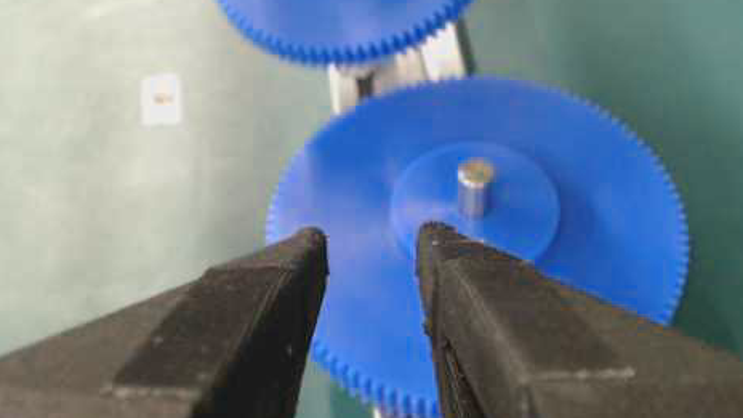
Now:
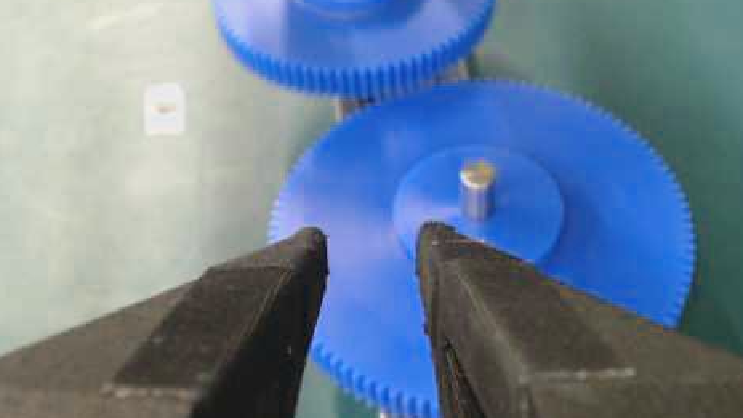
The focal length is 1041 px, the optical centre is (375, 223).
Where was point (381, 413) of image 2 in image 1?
[376, 411]
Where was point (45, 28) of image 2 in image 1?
[43, 15]
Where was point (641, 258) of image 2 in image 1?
[636, 259]
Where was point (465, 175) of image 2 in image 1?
[463, 174]
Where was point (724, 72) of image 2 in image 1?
[721, 72]
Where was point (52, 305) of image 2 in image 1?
[48, 294]
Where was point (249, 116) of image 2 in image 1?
[247, 107]
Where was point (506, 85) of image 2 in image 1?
[505, 83]
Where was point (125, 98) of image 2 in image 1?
[123, 87]
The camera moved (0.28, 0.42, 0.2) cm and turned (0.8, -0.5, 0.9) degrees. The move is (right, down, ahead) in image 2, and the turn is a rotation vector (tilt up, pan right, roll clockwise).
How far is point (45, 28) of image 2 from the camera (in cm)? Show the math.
Same point in image 1: (43, 15)
Lens distortion: small
Without the rotation = (43, 15) rotated by (-0.8, 0.5, -0.9) degrees = (51, 36)
Shift in y = 36 - 28 = 8 px, too small to triangulate
Estimated depth ≈ 54.2 cm
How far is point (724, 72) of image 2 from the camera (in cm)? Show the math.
Same point in image 1: (721, 72)
Lens distortion: small
Without the rotation = (721, 72) rotated by (-0.8, 0.5, -0.9) degrees = (728, 81)
Shift in y = 81 - 72 = 9 px, too small to triangulate
Estimated depth ≈ 48.1 cm
